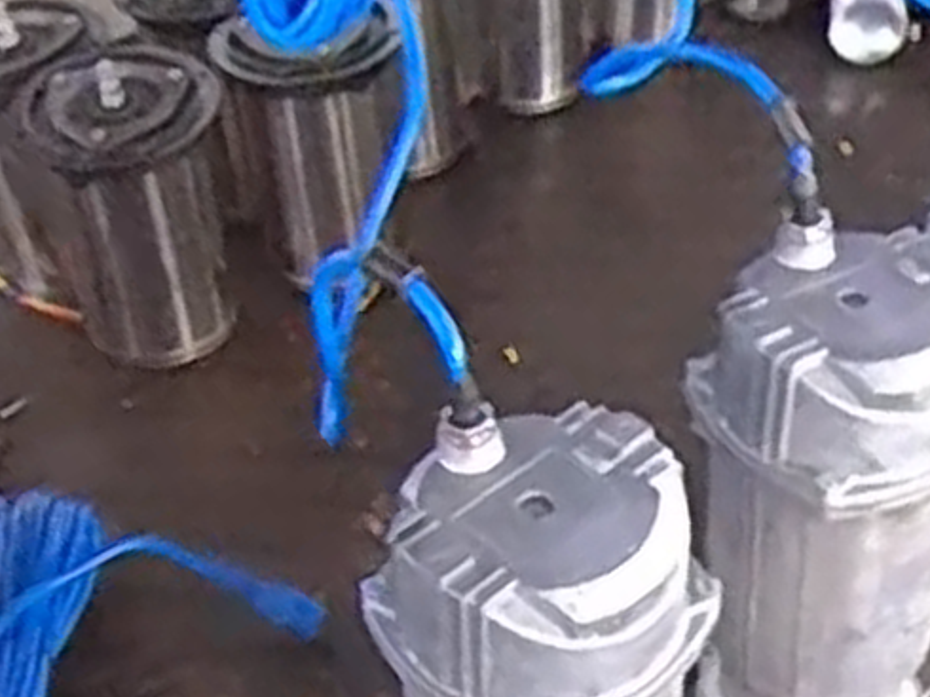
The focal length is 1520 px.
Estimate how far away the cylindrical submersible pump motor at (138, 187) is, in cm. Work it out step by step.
Edge pixels: (115, 44), (136, 368)
Real size ≈ 24.6 cm
Apparent size = √((136 - 115)² + (368 - 44)²) = 325 px
Distance from the camera = focal length × real size / apparent size = 1520 × 24.6 / 325 = 115.1 cm
